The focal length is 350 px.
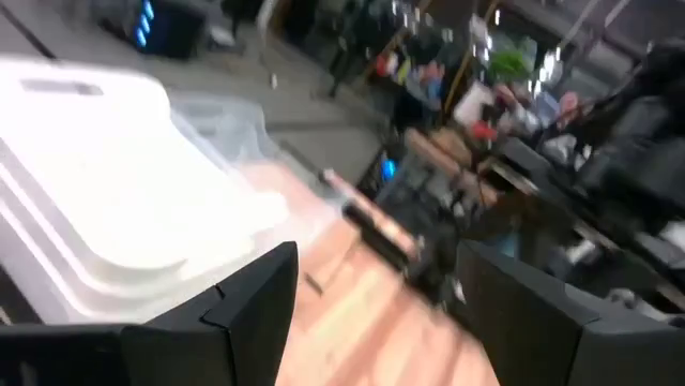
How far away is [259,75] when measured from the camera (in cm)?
427.8

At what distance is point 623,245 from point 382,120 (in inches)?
190.16

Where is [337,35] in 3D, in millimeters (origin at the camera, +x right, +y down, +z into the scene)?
(-118, -2275, 4901)

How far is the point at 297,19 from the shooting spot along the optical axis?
5058mm

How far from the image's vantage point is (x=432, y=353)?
648mm

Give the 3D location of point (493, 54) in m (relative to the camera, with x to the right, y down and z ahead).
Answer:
(1.936, -1.861, 4.507)

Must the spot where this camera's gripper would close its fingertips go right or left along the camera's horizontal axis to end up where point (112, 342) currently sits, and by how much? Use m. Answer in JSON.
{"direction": "left", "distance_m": 0.034}

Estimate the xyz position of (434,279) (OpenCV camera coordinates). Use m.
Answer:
(0.198, 0.186, 0.780)

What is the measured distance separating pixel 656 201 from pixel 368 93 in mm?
4921

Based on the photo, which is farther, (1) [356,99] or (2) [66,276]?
(1) [356,99]

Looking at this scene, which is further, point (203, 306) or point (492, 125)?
point (492, 125)

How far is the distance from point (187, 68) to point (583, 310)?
3863 mm

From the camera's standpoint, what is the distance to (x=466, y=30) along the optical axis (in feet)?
14.923

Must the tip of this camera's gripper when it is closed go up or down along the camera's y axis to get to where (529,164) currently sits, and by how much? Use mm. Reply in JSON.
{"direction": "up", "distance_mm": 44}

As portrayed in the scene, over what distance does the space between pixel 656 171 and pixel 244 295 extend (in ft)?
0.897

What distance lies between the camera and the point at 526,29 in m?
4.365

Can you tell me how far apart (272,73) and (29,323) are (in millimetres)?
4796

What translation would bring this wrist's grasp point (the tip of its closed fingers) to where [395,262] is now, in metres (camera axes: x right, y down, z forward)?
(0.106, 0.134, 0.704)

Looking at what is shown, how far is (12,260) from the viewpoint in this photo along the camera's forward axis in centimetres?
20.4

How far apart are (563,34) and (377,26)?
2342 mm

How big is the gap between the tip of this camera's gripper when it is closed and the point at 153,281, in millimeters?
132

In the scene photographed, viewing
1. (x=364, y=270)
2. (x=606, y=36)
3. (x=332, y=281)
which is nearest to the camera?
(x=332, y=281)

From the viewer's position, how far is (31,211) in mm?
184

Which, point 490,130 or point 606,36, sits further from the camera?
point 606,36

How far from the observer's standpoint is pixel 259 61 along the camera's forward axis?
15.477 feet

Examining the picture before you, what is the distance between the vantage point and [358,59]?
4.888 metres

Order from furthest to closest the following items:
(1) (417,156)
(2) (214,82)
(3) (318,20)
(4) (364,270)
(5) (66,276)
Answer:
(3) (318,20), (2) (214,82), (1) (417,156), (4) (364,270), (5) (66,276)
